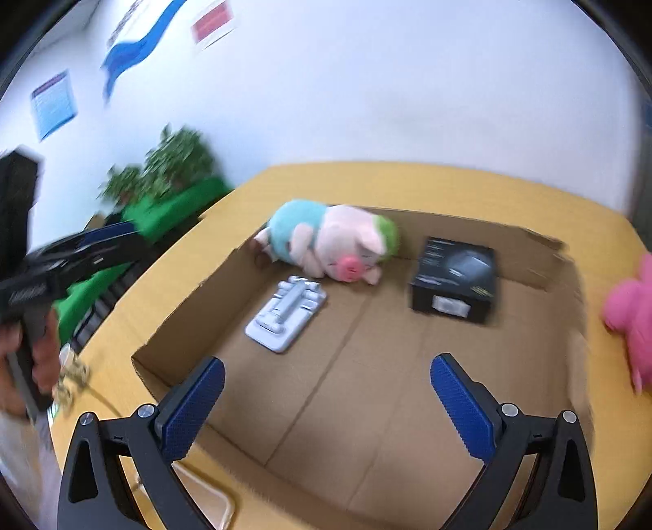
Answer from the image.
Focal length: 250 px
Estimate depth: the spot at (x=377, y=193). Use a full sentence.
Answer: From the viewpoint of this photo, the spot at (x=377, y=193) is 55.0cm away.
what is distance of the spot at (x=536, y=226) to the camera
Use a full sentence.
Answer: Seen from the camera, the spot at (x=536, y=226) lies at a depth of 35.7cm.
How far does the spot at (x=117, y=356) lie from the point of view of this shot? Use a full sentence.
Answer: The estimated depth of the spot at (x=117, y=356) from the camera is 35.1cm.
